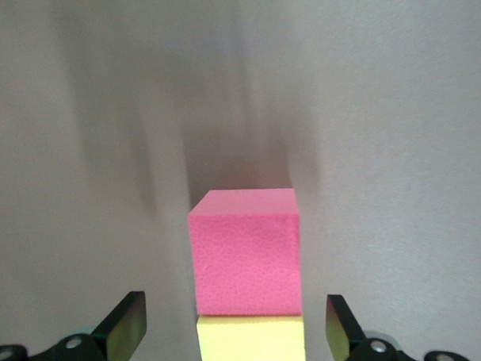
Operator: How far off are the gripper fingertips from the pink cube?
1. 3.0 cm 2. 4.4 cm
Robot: 2. 4.4 cm
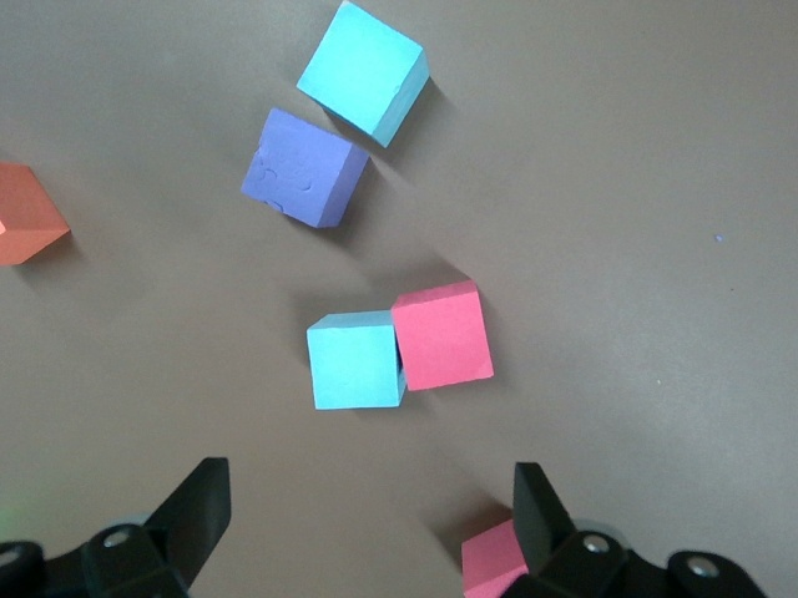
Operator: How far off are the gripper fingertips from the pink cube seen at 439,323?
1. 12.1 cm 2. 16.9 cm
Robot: 2. 16.9 cm
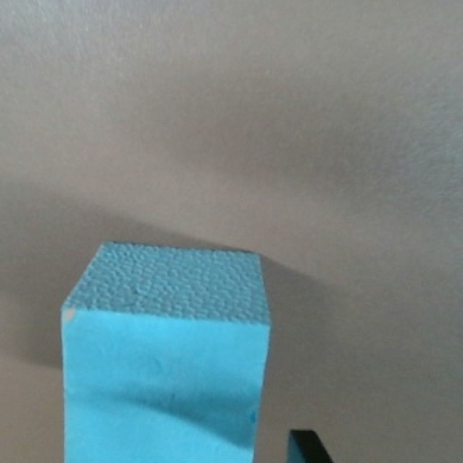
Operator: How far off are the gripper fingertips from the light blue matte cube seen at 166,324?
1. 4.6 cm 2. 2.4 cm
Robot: 1. 4.6 cm
